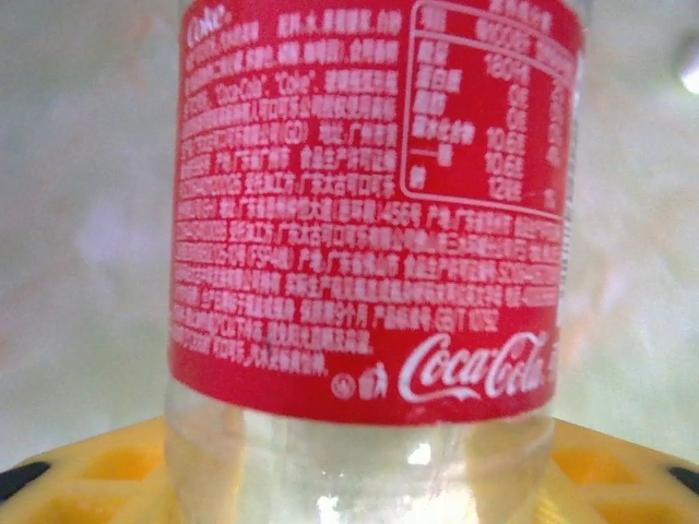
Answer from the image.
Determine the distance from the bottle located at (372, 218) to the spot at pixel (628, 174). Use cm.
around 9.5 centimeters
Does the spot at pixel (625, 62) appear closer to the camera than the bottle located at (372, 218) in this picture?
nope
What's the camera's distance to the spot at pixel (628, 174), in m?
around 0.114 meters
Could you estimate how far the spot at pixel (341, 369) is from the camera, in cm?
around 5.4 centimeters
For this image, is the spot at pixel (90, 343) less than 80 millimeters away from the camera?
nope
